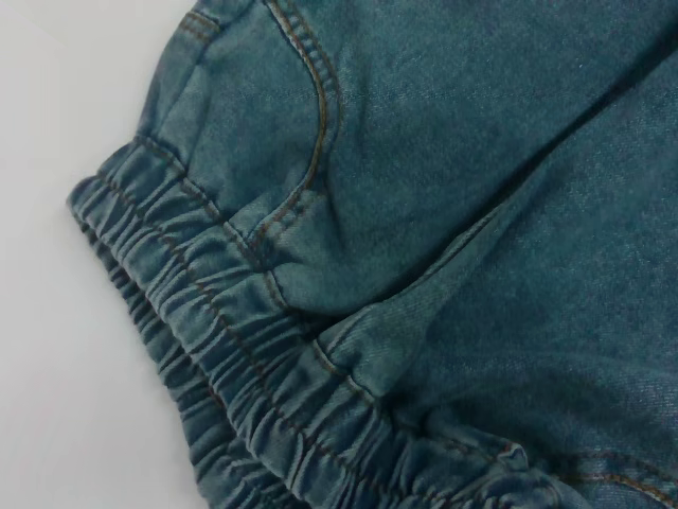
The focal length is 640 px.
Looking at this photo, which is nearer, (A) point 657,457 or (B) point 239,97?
(A) point 657,457

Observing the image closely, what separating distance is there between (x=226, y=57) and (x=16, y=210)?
10.8 cm

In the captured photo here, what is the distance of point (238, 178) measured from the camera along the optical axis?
0.259m

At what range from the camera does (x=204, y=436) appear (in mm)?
242

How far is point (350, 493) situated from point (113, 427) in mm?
94

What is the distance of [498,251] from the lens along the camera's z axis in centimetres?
23.5

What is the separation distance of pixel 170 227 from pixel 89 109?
0.069m

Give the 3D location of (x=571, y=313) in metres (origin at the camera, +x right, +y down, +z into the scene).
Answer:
(0.087, 0.020, 0.235)

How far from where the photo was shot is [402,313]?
0.231 meters

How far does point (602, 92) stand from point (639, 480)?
0.143 metres

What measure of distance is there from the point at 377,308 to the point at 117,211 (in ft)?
0.358

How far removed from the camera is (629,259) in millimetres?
236

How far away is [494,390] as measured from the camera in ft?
0.764

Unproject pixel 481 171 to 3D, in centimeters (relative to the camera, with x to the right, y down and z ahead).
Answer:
(5.8, -3.4, 25.2)

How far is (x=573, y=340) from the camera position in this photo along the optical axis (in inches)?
9.19

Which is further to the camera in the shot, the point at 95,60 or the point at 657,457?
the point at 95,60

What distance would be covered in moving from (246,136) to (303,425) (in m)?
0.117

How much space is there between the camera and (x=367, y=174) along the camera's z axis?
0.257m

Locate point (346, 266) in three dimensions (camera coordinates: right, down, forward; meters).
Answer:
(0.006, 0.003, 0.247)

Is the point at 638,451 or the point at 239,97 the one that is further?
the point at 239,97

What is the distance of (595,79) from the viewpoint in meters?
0.254
